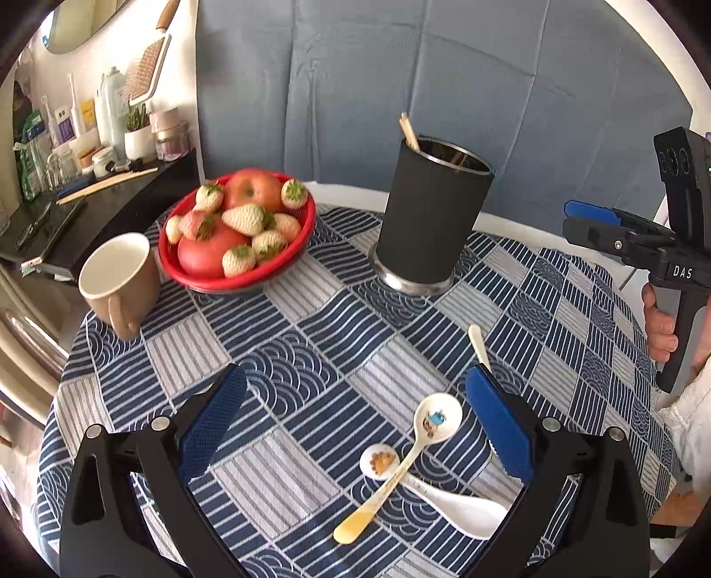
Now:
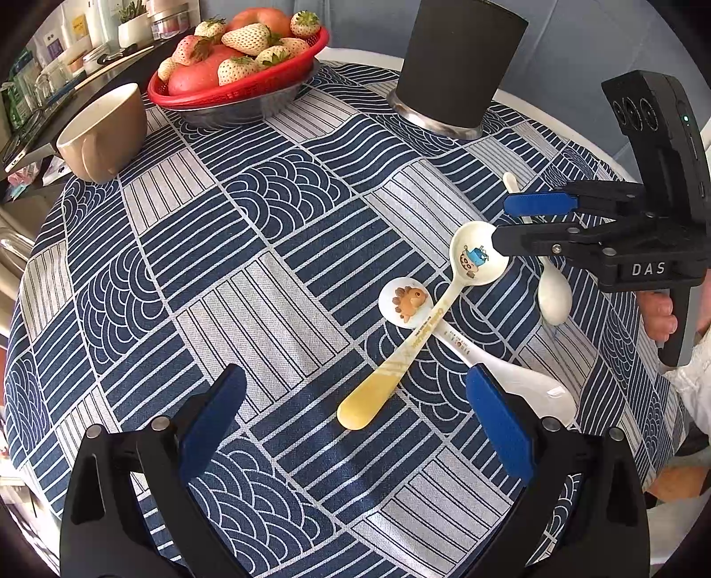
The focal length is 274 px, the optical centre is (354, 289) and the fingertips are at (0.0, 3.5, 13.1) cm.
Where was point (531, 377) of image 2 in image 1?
[478, 504]
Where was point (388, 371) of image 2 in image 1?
[367, 508]
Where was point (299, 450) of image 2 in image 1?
[309, 555]
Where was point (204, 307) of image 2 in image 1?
[235, 465]
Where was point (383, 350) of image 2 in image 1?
[364, 495]
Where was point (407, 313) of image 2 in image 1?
[380, 470]
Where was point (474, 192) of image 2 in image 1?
[439, 356]
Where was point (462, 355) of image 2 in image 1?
[421, 494]
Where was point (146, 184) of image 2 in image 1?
[168, 345]
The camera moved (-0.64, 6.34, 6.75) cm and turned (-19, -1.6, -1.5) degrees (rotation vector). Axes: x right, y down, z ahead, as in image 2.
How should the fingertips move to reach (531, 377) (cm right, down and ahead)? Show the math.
In image 1: (478, 504)
Lens distortion: large, but it has little effect on this depth
With the camera's turn undone = (478, 504) rotated by (19, 1.6, 1.5) degrees = (462, 388)
Shift in x = 462 − 531 = -69 px
Pixels from centre = 462 − 354 = 108 px
Depth = (focal length × move right − pixels from centre × move ahead) ÷ shift = (274 × (-0.64) − 108 × 6.75) ÷ (-69) = (-175.36 − 729) ÷ (-69) = -904.36 ÷ (-69) = 13.1 cm
Right of the camera ≈ 10.4 cm
Down from the camera ≈ 5.2 cm
From the fingertips = (right, down, depth) − fingertips = (10.4, 5.2, 13.1) − (0.0, 3.5, 13.1) = (10.4, 1.7, 0.0) cm
Between the fingers? no
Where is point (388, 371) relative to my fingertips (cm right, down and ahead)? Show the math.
In image 1: (367, 508)
Lens distortion: large, but it has little effect on this depth
With the camera's turn undone = (367, 508) rotated by (19, 1.6, 1.5) degrees = (368, 387)
Shift in x = 368 − 388 = -20 px
Pixels from centre = 368 − 354 = 14 px
Depth = (focal length × move right − pixels from centre × move ahead) ÷ shift = (274 × (-0.64) − 14 × 6.75) ÷ (-20) = (-175.36 − 94.5) ÷ (-20) = -269.86 ÷ (-20) = 13.5 cm
Right of the camera ≈ 1.7 cm
Down from the camera ≈ 4.2 cm
From the fingertips = (right, down, depth) − fingertips = (1.7, 4.2, 13.5) − (0.0, 3.5, 13.1) = (1.7, 0.7, 0.4) cm
Between the fingers? yes
